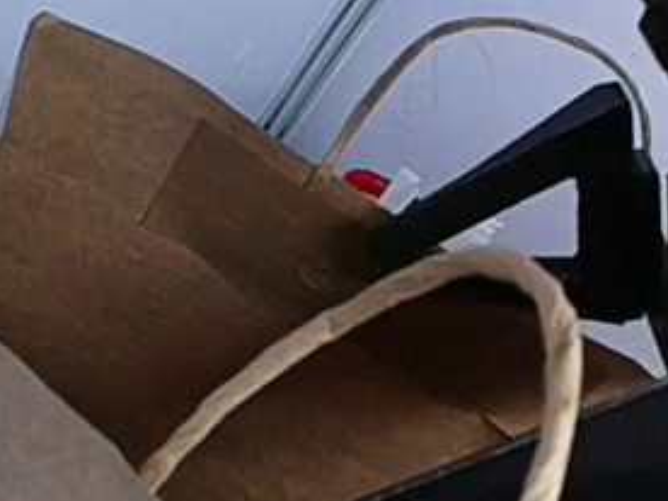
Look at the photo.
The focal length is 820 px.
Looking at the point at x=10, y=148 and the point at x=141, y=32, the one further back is the point at x=141, y=32.
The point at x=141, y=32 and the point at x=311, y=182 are 62.9 cm apart.
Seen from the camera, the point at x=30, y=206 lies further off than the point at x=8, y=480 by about 10.9 cm.
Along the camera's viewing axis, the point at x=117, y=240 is 23.2 cm out.
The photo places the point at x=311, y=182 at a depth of 21.6 cm.
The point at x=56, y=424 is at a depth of 11.5 cm.
